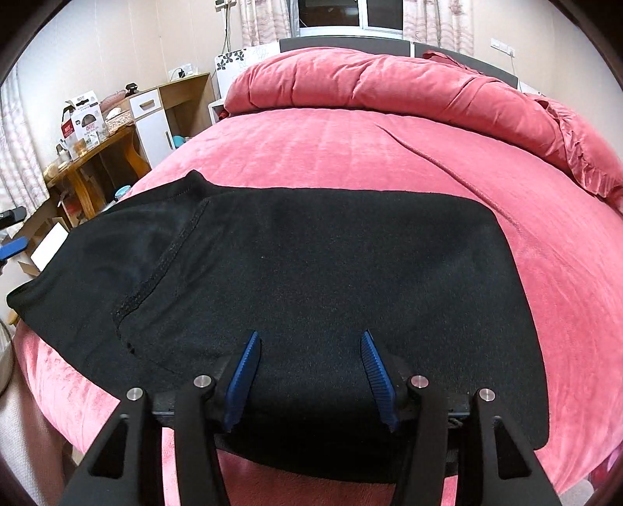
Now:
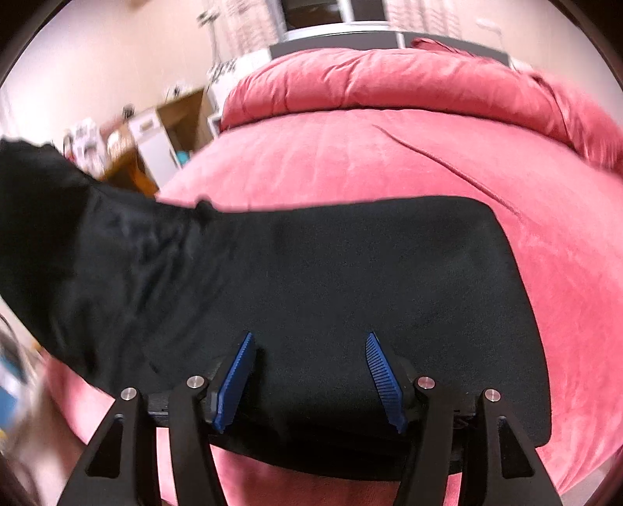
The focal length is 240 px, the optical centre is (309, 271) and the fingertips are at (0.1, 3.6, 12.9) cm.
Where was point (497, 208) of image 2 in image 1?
[498, 217]
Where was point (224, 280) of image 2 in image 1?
[218, 262]
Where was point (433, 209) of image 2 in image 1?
[437, 207]
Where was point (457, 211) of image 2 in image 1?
[461, 212]
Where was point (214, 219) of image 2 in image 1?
[208, 195]
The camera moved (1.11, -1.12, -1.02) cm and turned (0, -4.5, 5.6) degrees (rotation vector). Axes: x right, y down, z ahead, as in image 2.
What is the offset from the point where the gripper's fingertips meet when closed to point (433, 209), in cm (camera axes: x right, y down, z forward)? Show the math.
Same point in image 1: (437, 207)
Lens distortion: too large to triangulate
Depth: about 15.6 cm
Right of the camera: about 9.1 cm
Down from the camera: about -4.5 cm
From the fingertips = (right, down, depth) - fingertips = (9.1, -4.5, 15.6) - (0.1, 3.6, 12.9) = (9.0, -8.1, 2.7) cm
Would the fingertips close on that exact spot? no
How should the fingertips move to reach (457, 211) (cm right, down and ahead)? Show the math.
Same point in image 1: (461, 212)
Lens distortion: too large to triangulate
Depth: about 15.1 cm
Right of the camera: about 11.1 cm
Down from the camera: about -4.4 cm
From the fingertips = (right, down, depth) - fingertips = (11.1, -4.4, 15.1) - (0.1, 3.6, 12.9) = (11.0, -8.0, 2.2) cm
Would the fingertips close on that exact spot? no
